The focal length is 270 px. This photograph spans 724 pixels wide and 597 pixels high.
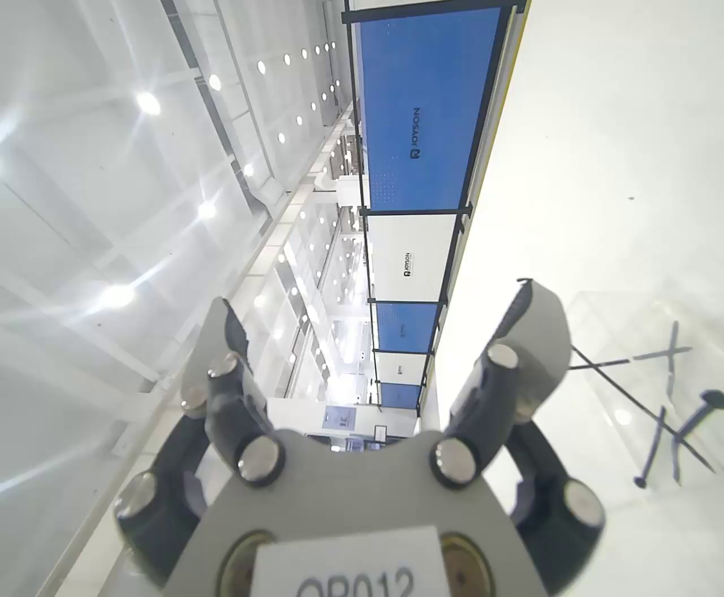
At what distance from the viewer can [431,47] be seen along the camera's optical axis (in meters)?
1.753

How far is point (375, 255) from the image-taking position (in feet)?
9.969

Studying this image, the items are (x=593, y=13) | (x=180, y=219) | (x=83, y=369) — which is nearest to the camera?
(x=593, y=13)

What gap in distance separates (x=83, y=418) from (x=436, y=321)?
262.99 inches

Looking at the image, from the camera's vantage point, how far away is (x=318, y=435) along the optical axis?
16.811 feet

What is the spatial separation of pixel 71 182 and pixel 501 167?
21.703ft

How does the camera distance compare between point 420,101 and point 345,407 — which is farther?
point 345,407

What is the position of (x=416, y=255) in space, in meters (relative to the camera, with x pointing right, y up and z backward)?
(0.602, 0.343, -2.993)

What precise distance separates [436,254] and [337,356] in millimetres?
6537

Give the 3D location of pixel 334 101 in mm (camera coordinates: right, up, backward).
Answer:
(-1211, 7148, -9859)

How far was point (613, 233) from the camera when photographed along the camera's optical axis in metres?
0.179

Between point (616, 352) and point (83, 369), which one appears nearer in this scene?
point (616, 352)

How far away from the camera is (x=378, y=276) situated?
10.604ft

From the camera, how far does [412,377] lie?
4.614 metres

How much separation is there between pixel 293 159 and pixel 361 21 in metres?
8.786

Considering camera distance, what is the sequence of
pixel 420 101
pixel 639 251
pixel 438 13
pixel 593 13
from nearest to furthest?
pixel 639 251, pixel 593 13, pixel 438 13, pixel 420 101

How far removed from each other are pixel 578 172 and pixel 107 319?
7264 millimetres

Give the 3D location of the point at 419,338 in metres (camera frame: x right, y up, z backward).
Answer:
(0.839, -0.822, -3.945)

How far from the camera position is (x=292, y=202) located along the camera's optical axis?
9672 millimetres

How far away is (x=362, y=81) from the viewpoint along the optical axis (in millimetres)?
1926

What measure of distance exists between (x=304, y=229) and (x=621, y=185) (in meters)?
10.030

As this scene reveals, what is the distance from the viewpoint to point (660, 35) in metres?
0.143

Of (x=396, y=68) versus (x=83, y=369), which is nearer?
(x=396, y=68)
